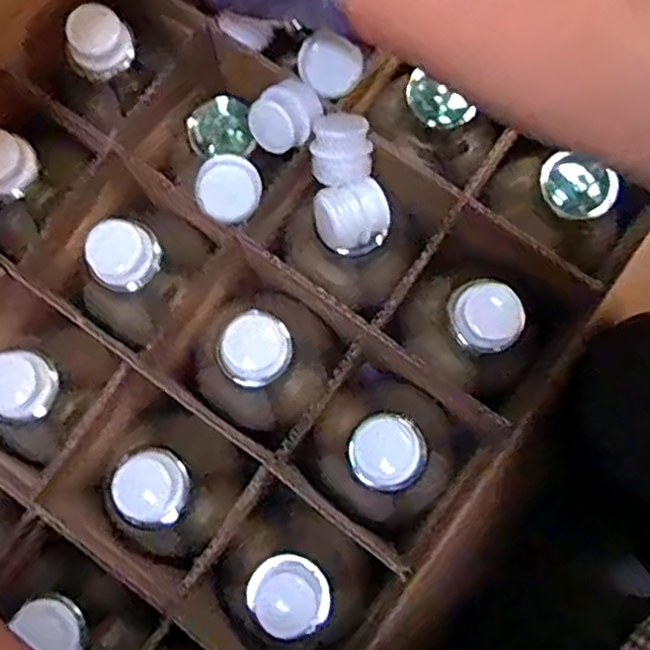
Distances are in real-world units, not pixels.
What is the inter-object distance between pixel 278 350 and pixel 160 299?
113mm

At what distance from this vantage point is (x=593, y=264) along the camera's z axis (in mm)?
508

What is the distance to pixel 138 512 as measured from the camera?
17.55 inches

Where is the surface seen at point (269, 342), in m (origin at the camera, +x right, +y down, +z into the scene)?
(-0.038, 0.012, 0.467)

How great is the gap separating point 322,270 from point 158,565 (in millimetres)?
244

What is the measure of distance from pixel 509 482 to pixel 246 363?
21.1 centimetres

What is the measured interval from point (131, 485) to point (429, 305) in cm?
24.8

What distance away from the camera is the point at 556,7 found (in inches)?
13.48

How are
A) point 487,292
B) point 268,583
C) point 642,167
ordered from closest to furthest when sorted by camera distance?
point 642,167
point 268,583
point 487,292

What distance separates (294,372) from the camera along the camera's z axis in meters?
0.511

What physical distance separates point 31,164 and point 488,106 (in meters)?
0.322

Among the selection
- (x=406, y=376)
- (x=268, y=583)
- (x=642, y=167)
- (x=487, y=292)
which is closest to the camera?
(x=642, y=167)

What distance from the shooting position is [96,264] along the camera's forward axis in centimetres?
46.7

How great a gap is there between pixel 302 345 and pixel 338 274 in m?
0.059

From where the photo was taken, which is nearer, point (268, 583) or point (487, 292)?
point (268, 583)

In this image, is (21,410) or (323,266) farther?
(323,266)

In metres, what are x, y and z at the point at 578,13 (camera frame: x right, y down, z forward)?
(0.125, -0.153, 0.338)

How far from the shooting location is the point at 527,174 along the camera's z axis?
19.89 inches

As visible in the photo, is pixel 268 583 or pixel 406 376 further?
pixel 406 376

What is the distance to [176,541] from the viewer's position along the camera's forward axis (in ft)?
1.636

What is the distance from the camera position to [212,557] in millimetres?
443

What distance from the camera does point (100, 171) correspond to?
21.27 inches

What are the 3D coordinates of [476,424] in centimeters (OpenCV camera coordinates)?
(11.5, 7.5, 52.2)
